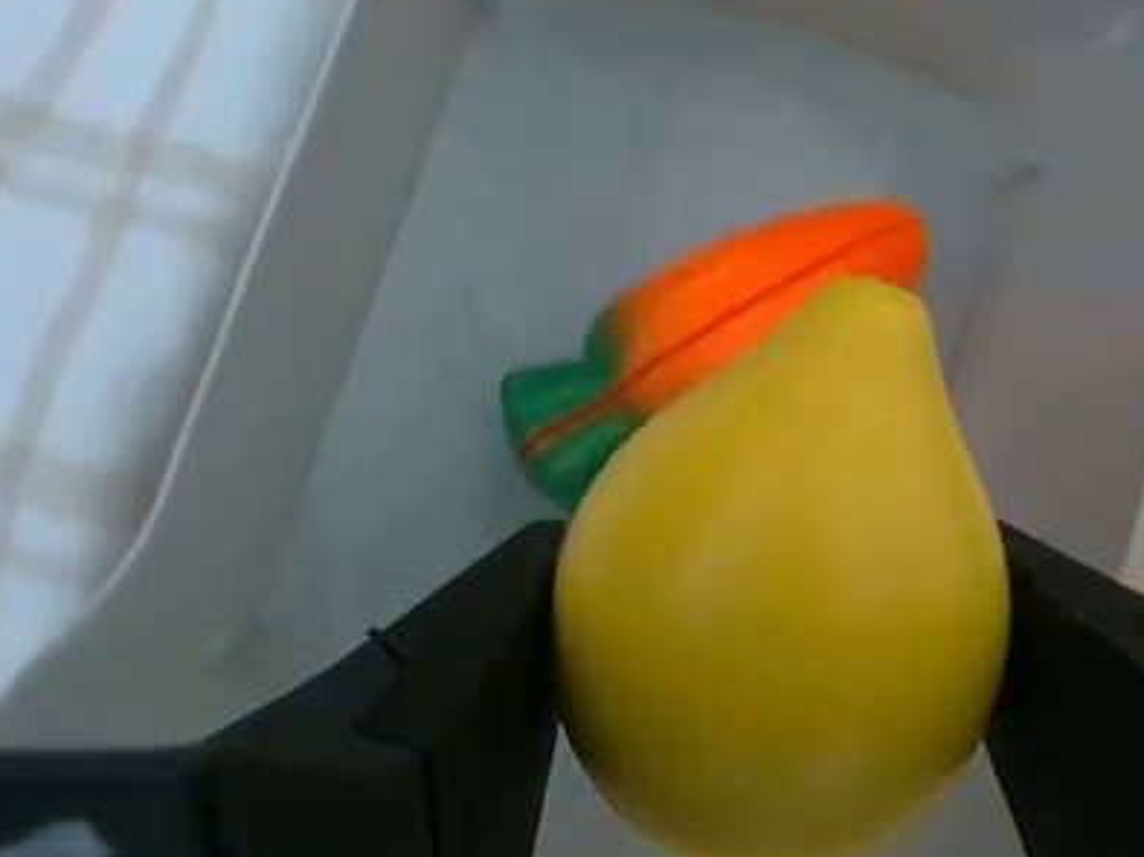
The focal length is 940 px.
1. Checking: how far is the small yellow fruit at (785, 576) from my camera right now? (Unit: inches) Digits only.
2.8
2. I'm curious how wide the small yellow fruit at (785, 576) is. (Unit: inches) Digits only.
1.5
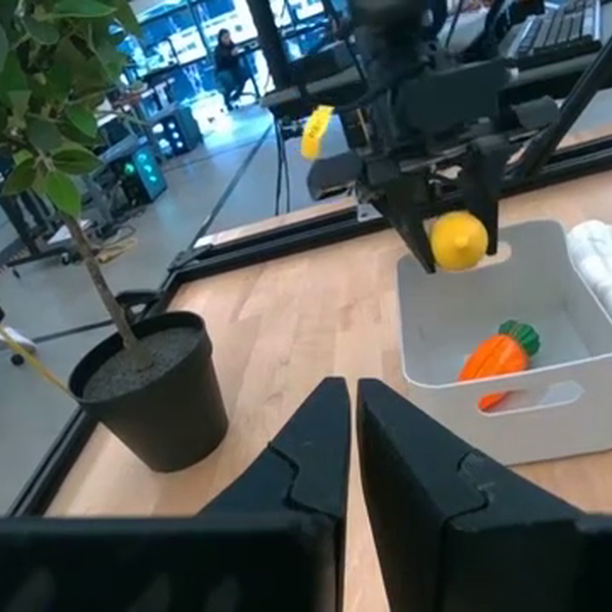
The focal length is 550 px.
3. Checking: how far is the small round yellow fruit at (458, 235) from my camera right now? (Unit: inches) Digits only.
15.2
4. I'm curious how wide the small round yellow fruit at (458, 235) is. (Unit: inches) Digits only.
1.5
